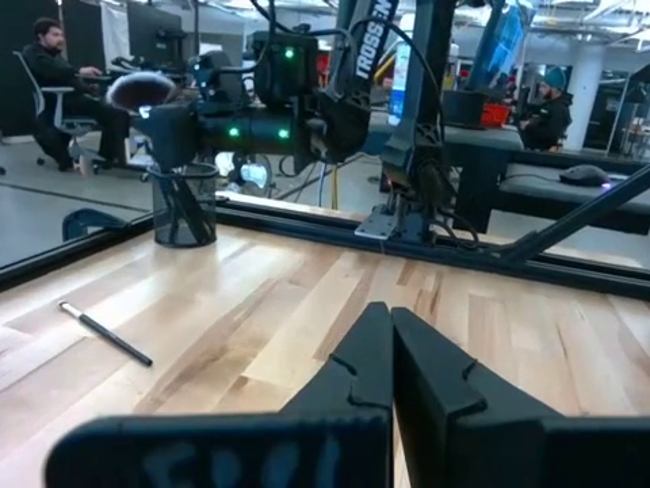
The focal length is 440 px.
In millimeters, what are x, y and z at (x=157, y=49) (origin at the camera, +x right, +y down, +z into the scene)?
(-1443, -1687, 3901)

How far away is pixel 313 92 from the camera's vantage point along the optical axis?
482mm

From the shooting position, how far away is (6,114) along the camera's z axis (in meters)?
4.018

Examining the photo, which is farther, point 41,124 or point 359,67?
point 41,124

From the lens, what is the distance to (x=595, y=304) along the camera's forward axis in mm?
513

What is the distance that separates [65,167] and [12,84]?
2.556 ft

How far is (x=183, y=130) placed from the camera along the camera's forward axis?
47.9 cm

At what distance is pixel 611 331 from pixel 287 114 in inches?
16.74

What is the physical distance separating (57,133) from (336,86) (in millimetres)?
4406

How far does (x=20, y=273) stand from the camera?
0.473 meters

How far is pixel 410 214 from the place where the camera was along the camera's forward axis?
0.626 m

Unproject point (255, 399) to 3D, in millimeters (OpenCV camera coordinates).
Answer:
(-51, 115, 329)

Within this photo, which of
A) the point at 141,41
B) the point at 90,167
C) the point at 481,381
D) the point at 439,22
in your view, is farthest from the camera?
the point at 90,167

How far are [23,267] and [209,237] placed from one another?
0.688 feet

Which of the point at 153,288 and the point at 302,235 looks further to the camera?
the point at 302,235

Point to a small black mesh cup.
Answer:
[184, 204]

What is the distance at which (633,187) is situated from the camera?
0.500m

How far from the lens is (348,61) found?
50.7 centimetres
